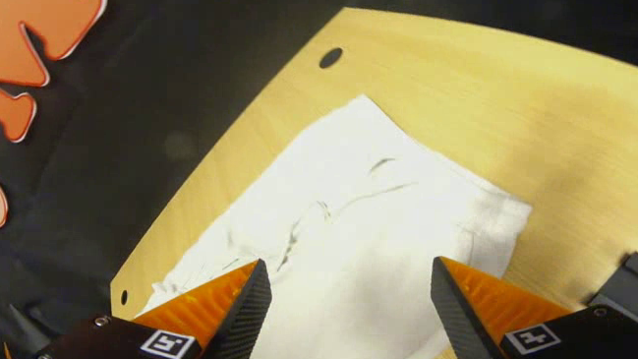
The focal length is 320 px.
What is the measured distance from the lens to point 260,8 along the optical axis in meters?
0.521

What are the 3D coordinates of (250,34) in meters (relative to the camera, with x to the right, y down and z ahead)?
(-0.143, -0.318, 0.552)

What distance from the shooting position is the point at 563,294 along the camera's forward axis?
169 millimetres

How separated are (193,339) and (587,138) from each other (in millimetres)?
312

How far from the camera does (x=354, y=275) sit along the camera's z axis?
0.292m

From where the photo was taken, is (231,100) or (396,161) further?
(231,100)

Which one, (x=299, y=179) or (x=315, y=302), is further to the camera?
(x=299, y=179)

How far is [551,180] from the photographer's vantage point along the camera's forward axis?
215mm

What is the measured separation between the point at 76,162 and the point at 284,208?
19.72 inches

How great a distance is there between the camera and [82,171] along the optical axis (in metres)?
0.554

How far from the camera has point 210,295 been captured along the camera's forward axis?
0.390 ft

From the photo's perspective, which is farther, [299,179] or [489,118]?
[299,179]

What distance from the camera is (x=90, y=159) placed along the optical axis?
55.0 centimetres

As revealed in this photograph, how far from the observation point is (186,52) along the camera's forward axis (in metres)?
0.515

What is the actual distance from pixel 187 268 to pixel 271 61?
491 millimetres

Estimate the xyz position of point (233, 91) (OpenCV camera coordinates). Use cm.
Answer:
(-18.3, -20.3, 62.2)

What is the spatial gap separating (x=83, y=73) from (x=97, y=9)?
138 mm
